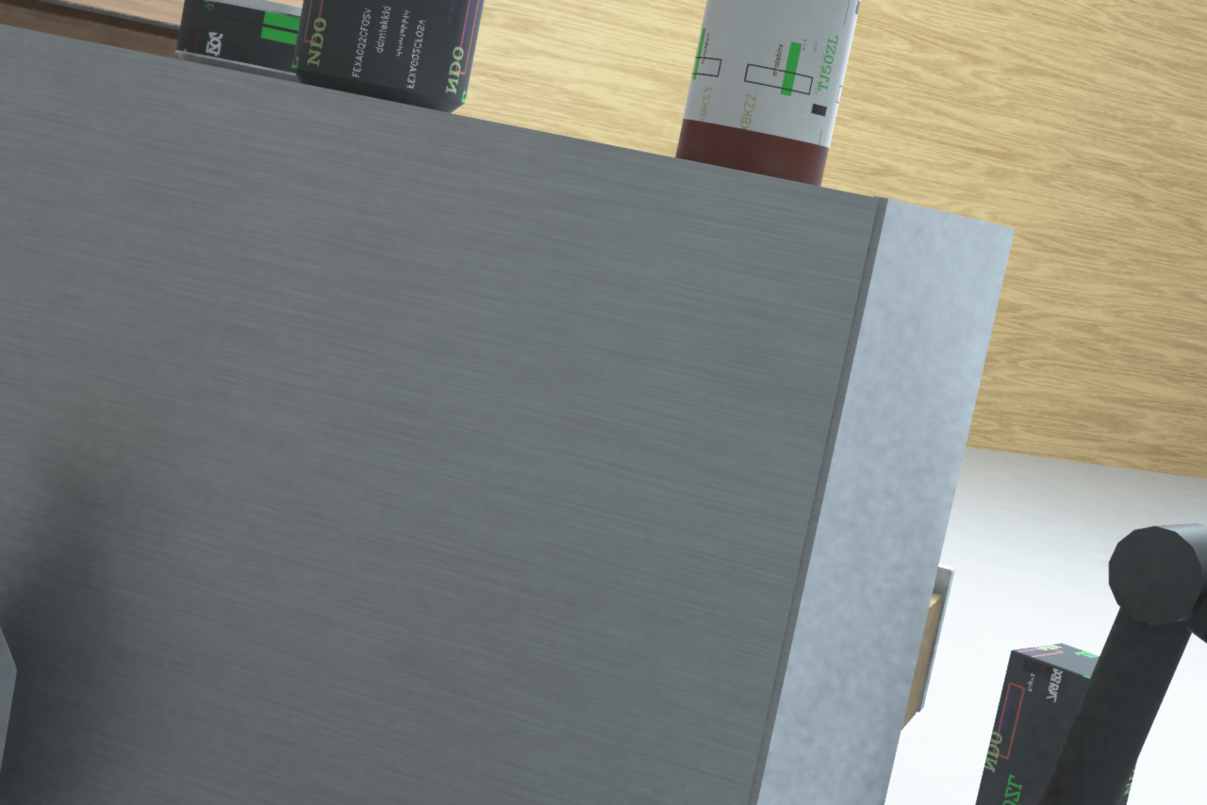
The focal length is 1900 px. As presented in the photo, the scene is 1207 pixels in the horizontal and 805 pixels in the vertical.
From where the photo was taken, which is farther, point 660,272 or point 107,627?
point 107,627

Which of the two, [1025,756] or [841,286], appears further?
[1025,756]

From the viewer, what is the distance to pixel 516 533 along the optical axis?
0.689m

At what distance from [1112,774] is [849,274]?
1.842ft

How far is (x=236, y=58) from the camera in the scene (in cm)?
87.4

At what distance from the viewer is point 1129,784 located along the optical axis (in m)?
1.286

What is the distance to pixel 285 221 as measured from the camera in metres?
0.714

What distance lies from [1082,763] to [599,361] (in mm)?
554

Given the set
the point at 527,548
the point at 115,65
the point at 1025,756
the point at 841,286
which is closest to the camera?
the point at 841,286

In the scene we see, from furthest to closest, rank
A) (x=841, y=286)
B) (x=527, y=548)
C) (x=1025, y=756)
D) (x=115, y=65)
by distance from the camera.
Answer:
1. (x=1025, y=756)
2. (x=115, y=65)
3. (x=527, y=548)
4. (x=841, y=286)

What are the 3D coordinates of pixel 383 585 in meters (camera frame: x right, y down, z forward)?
(-0.082, 0.068, 0.708)

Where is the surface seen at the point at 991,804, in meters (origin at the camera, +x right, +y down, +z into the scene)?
(0.261, 0.270, 1.277)

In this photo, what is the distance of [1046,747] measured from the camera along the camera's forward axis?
1.252 m

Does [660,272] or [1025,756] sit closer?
[660,272]

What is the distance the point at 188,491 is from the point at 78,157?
13.8 centimetres

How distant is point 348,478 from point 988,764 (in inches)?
27.71

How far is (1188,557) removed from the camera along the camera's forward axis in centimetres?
105.2

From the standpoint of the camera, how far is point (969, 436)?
4.185 metres

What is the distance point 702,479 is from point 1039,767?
2.223 feet

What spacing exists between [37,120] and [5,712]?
0.230 meters

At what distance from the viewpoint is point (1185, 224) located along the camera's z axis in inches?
170.59

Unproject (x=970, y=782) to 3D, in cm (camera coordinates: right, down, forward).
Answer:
(32.0, 33.1, 165.3)

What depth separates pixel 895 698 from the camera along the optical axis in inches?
36.50
